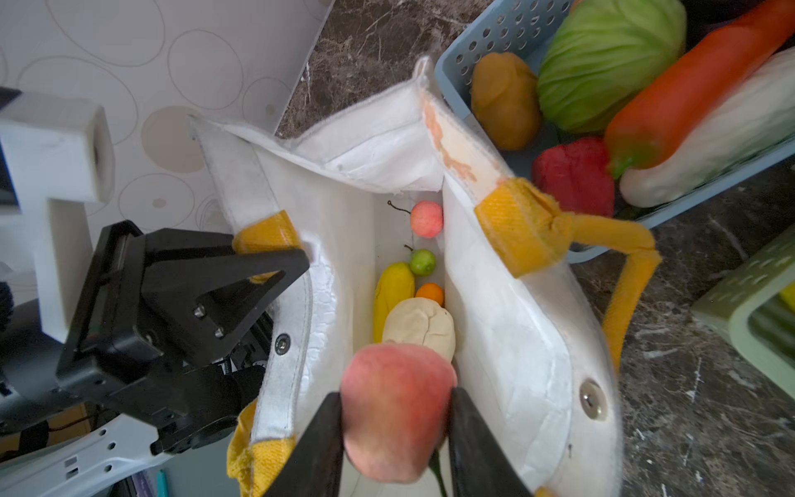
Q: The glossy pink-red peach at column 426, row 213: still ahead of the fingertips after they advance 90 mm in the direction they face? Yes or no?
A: yes
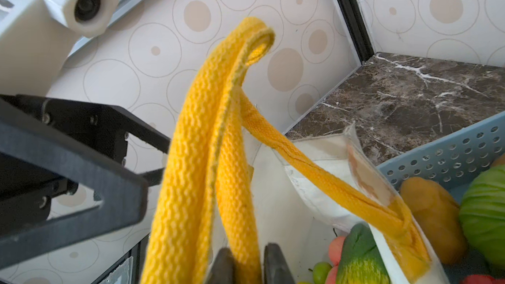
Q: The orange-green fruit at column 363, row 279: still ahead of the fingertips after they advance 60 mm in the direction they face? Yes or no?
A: yes
